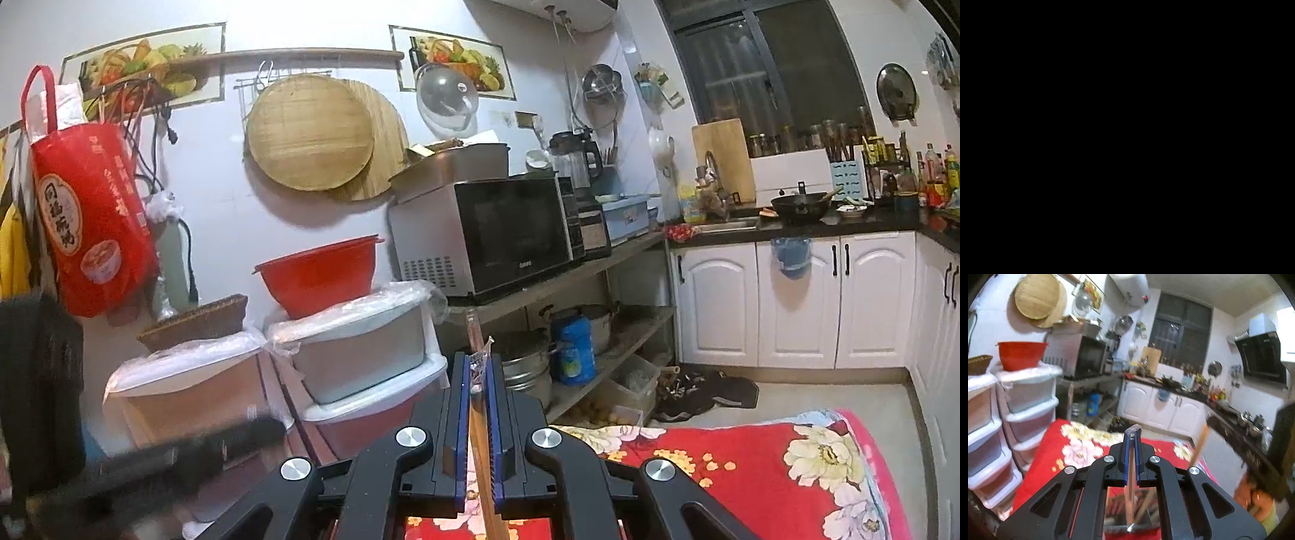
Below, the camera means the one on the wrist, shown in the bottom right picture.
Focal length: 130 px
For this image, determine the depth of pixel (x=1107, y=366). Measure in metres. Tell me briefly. 1.125 m.
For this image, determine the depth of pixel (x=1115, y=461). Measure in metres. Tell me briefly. 0.076 m.
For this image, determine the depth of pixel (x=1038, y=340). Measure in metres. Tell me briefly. 0.615 m.
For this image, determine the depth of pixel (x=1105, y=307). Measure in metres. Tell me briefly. 1.228 m.
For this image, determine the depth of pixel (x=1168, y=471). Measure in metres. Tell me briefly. 0.064 m.
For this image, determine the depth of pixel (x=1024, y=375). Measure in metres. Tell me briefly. 0.336 m.
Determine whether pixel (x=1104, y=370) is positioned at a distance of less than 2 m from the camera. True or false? True.
